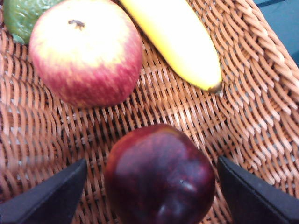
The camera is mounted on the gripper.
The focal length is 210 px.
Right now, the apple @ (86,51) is 3.0 in from the gripper tips.
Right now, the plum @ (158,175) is 0.8 in from the gripper tips.
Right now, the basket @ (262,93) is 3.5 in from the gripper tips.
